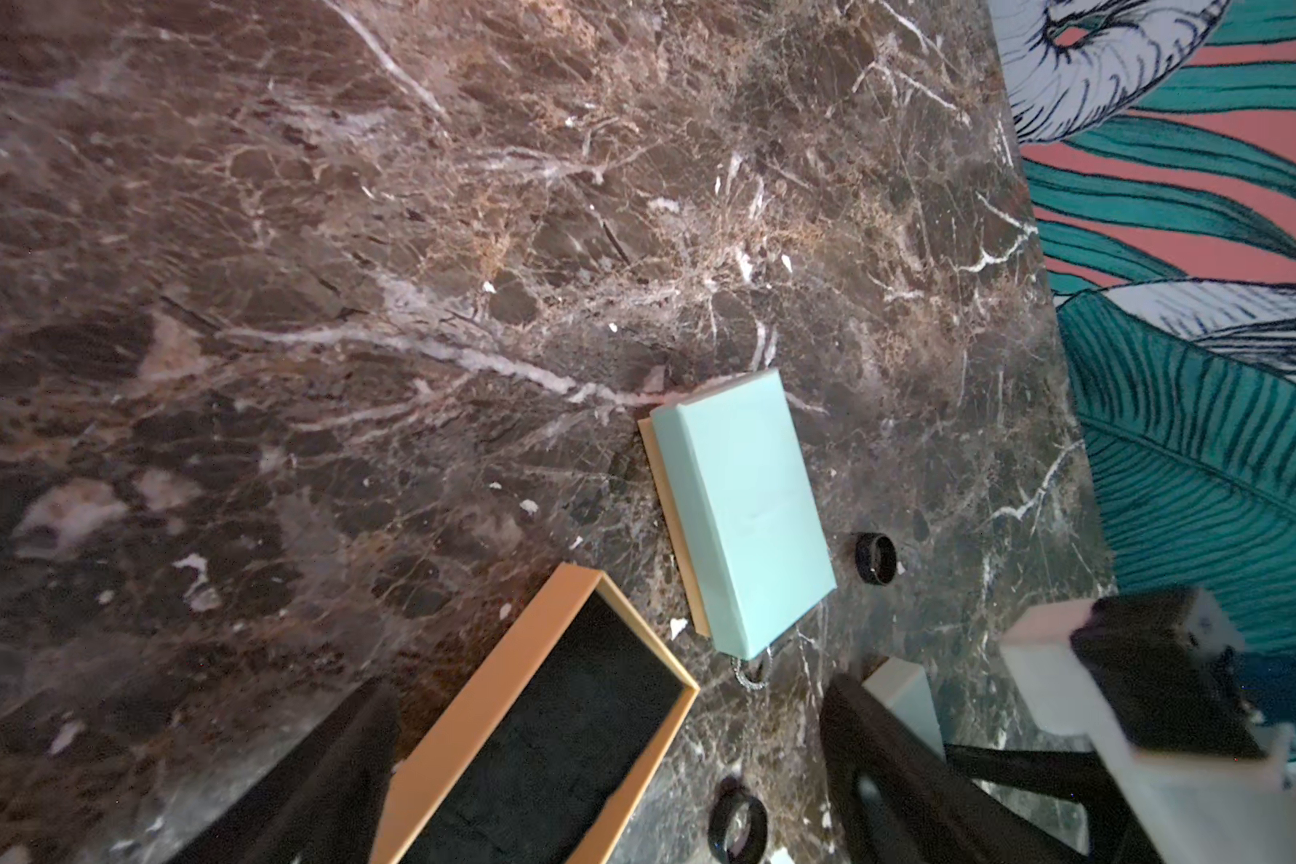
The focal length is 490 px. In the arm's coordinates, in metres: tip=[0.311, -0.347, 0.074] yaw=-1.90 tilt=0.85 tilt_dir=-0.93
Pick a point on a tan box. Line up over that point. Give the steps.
Tan box: pixel (425, 780)
Spot straight below the gripper: (521, 656)
Gap right in the image: about -0.023 m
Gap up in the image: about -0.023 m
Image right, in the arm's axes = (cos(yaw), sin(yaw)) = (cos(-1.90), sin(-1.90)) = (-0.323, -0.946)
Image up, in the arm's axes = (-sin(yaw), cos(yaw)) = (0.946, -0.323)
Move = gap right * image right + gap up * image up = -0.023 * (-0.323, -0.946) + (-0.023) * (0.946, -0.323) = (-0.014, 0.029) m
Target = tip + move = (0.311, -0.347) + (-0.014, 0.029) = (0.297, -0.318) m
Distance to move = sqrt((-0.014)^2 + 0.029^2) = 0.032 m
Lined up before the move (within 0.02 m)? 0.032 >= 0.02, so no
